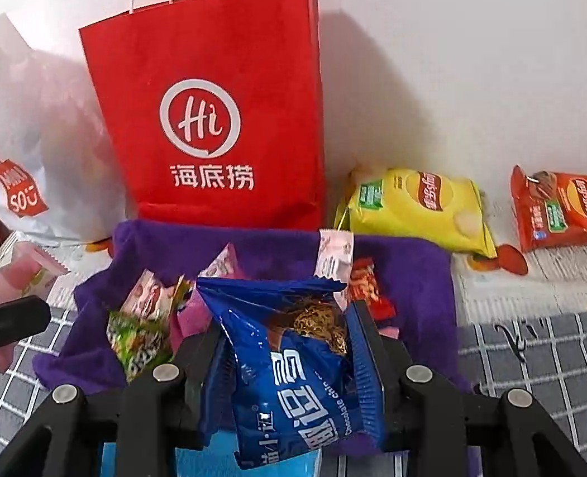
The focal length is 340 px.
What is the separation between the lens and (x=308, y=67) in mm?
255

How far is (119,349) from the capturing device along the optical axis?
25.8 cm

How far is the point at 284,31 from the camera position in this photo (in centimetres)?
23.7

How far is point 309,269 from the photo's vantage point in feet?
1.151

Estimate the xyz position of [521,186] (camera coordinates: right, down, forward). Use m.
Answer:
(0.308, -0.066, 0.386)

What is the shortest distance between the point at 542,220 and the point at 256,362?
16.42 inches

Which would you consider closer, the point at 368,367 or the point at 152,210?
the point at 368,367

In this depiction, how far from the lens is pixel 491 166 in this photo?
41.9cm

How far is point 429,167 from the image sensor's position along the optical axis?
43.5 cm

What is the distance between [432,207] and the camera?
14.56 inches

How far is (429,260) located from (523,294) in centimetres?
12.5

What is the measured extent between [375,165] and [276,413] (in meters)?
0.382

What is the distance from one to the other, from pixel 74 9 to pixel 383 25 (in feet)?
1.343

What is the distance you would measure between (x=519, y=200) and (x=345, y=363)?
0.412m

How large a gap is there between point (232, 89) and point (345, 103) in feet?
0.553

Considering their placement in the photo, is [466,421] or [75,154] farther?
[75,154]

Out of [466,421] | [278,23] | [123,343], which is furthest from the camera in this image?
[123,343]

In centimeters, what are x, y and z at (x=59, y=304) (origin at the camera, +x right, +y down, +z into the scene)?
(-28.1, 8.3, 34.0)

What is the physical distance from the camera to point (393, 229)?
14.16 inches

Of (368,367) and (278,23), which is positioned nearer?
(368,367)

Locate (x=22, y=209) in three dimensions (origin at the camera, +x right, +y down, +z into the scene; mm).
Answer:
(-364, -34, 355)

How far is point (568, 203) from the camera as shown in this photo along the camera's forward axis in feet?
1.153

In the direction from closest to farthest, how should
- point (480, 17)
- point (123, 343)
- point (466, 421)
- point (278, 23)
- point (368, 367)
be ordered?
point (466, 421) → point (368, 367) → point (278, 23) → point (123, 343) → point (480, 17)
